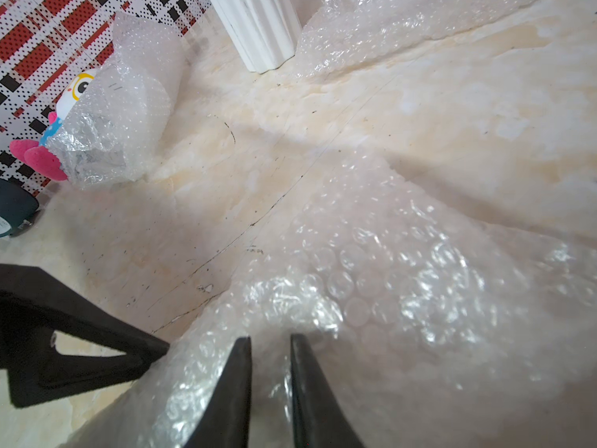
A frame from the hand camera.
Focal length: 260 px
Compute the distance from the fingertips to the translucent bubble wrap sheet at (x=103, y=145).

About 294 millimetres.

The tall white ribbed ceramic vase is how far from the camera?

About 269 millimetres.

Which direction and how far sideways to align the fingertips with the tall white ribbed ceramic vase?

Left 18 millimetres.

